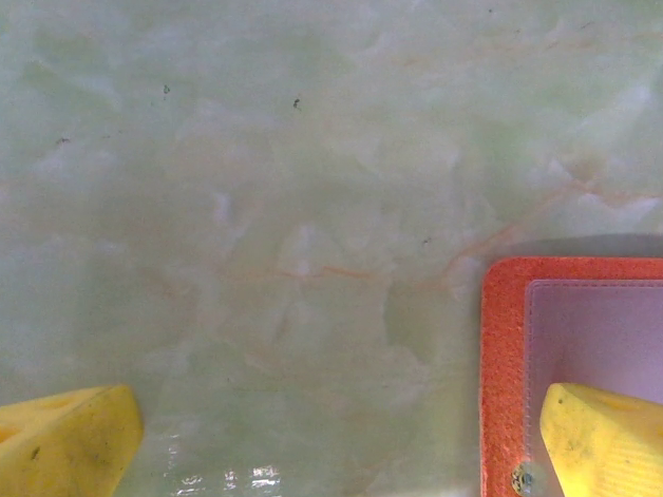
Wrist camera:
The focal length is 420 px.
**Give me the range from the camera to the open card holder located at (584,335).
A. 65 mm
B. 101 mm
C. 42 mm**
B.

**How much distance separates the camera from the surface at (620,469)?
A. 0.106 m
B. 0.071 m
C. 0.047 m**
B.

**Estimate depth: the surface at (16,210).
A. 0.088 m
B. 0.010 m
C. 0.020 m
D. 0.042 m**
A.

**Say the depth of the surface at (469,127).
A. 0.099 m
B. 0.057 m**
A.

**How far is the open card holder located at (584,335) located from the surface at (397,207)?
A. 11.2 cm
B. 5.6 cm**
B.

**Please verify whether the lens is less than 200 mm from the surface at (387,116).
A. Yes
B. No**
A.

